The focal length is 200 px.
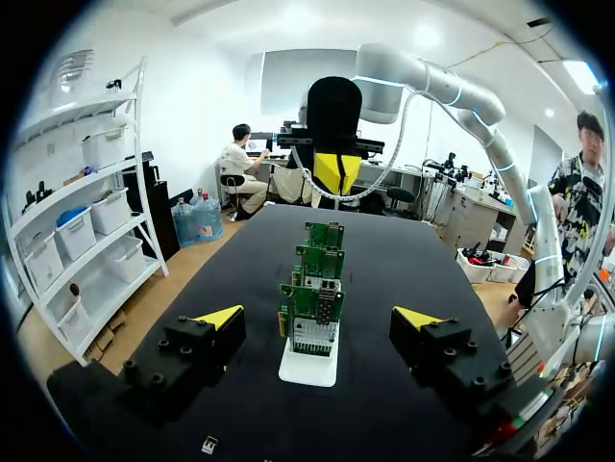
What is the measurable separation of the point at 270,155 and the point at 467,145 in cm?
305.8

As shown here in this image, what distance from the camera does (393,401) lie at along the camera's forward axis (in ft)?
0.634

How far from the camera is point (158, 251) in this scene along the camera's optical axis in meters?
1.256

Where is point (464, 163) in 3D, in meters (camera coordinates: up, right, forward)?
(1.149, 2.352, 2.441)

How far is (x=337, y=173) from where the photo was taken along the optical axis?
168 mm

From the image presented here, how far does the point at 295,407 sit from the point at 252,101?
366.8cm

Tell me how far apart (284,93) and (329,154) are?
3.269 metres

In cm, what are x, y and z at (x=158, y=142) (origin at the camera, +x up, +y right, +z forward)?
(95.9, -165.0, 145.0)

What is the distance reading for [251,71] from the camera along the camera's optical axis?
2.452 m

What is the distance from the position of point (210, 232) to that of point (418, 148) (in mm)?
3015

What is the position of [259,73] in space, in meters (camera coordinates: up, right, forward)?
(2.679, -0.946, 2.463)

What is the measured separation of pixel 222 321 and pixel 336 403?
0.226 meters

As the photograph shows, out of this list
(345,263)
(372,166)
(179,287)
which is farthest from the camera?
(372,166)

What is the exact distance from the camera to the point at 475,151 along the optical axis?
229.8 cm

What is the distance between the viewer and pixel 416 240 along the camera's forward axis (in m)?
0.617

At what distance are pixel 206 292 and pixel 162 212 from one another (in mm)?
1626

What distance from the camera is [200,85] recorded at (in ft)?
5.571

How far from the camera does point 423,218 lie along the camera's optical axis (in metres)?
2.658

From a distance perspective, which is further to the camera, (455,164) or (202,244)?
(455,164)

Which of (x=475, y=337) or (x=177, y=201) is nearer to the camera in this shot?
(x=475, y=337)

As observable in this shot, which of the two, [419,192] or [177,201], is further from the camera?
[419,192]

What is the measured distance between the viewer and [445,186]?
82.38 inches

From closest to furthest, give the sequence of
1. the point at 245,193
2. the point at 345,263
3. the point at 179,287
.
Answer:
1. the point at 345,263
2. the point at 179,287
3. the point at 245,193
